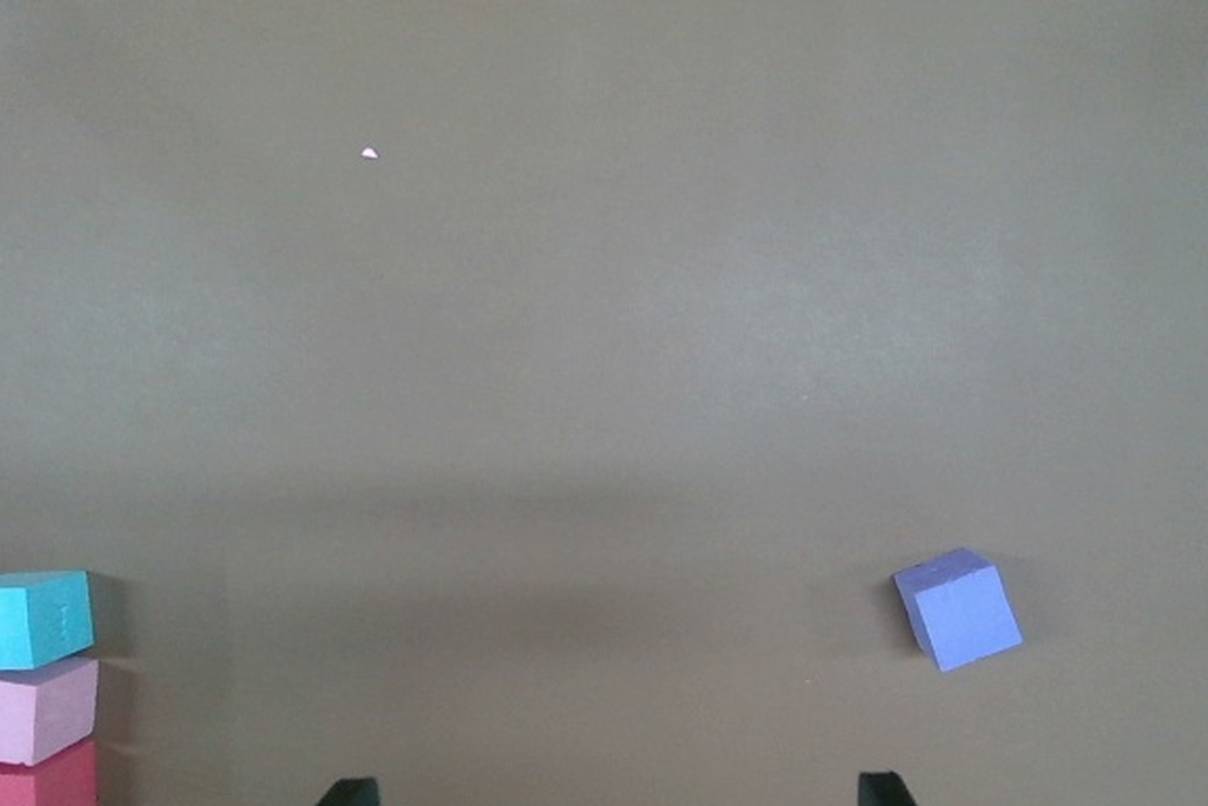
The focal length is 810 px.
In the real world, how wide is the purple block located at (x=961, y=620)? Answer: roughly 0.064 metres
What's the distance from my viewpoint to the purple block located at (x=961, y=620)? Answer: roughly 0.550 metres
What distance separates the light blue block located at (x=45, y=605) from the camera? Answer: roughly 0.578 metres
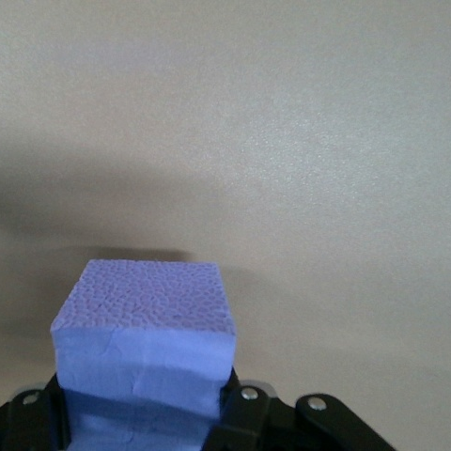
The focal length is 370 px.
What's the distance from my viewpoint to the purple block located at (x=145, y=331)? Answer: roughly 0.107 metres
